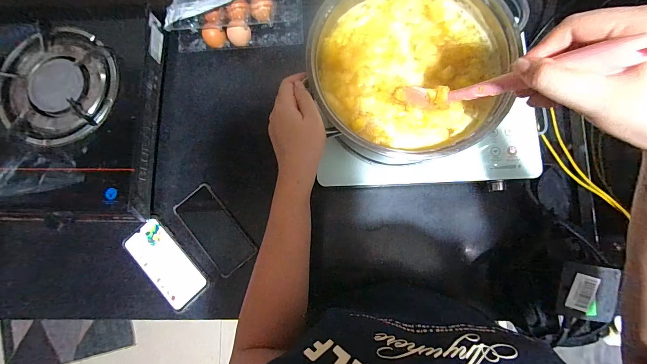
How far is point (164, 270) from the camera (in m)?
0.541
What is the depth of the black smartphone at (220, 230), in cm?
54.9
